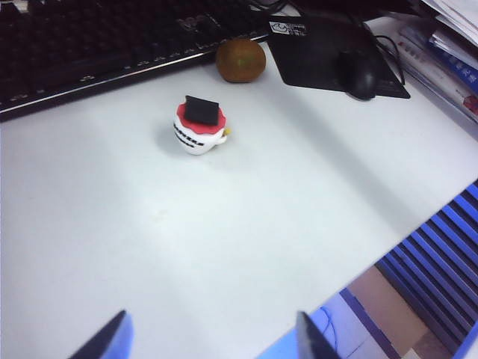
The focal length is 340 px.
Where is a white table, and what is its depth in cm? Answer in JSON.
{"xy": [149, 247], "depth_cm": 29.7}
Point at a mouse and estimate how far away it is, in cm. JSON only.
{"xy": [358, 72], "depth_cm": 55.0}
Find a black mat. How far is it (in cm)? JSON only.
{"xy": [313, 52], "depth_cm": 60.2}
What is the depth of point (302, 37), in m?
0.628
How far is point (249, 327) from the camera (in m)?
0.280
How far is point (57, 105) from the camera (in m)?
0.365
